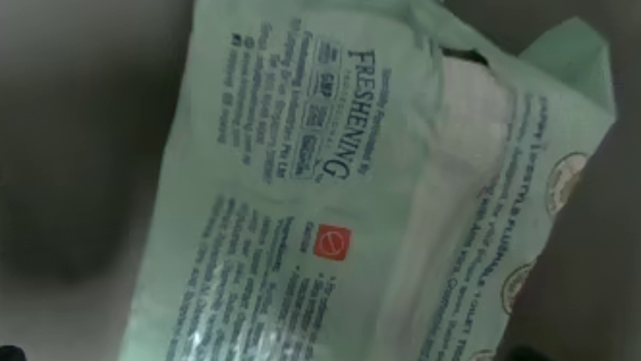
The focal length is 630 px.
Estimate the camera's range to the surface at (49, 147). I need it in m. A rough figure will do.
0.10 m
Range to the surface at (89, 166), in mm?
105 mm
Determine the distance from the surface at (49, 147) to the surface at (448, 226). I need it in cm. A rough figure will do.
7 cm
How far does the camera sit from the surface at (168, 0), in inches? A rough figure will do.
4 in
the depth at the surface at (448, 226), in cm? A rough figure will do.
10 cm
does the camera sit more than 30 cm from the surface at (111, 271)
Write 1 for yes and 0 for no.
0
